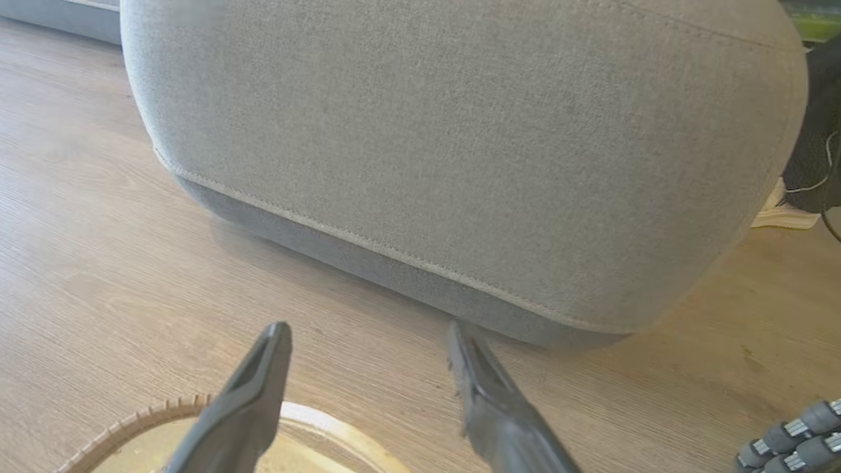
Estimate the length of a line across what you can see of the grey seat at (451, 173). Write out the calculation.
Actual size ≈ 53.8 cm
Opposite edges: (170, 173), (781, 173)
Apparent size = 781 - 170 = 611 px
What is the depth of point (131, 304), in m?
0.46
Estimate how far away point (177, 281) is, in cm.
48.5
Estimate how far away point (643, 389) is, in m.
0.45
